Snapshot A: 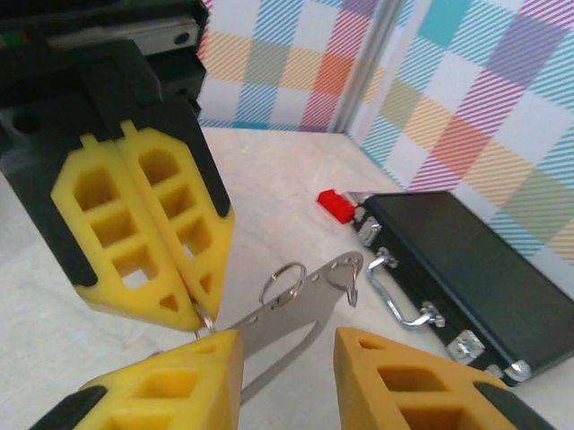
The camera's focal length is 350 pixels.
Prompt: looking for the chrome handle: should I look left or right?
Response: right

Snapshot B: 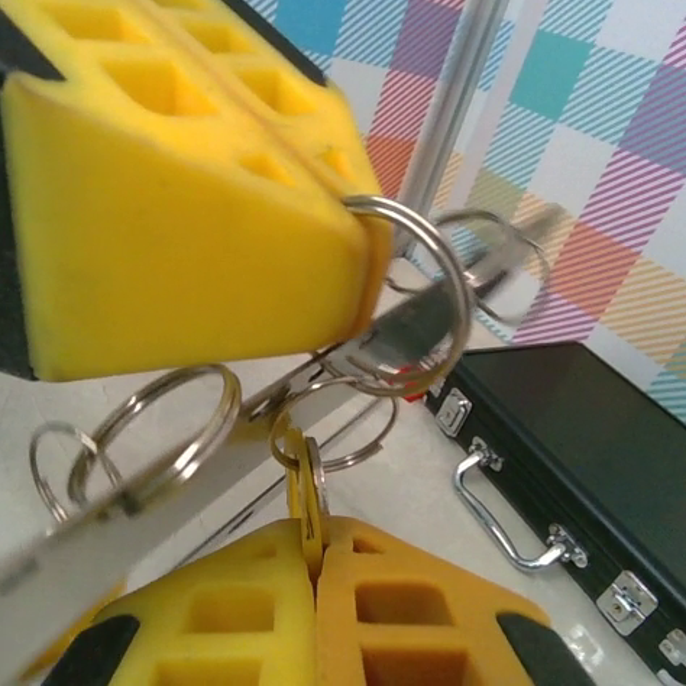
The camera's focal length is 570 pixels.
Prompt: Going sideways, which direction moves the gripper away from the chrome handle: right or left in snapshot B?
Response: left

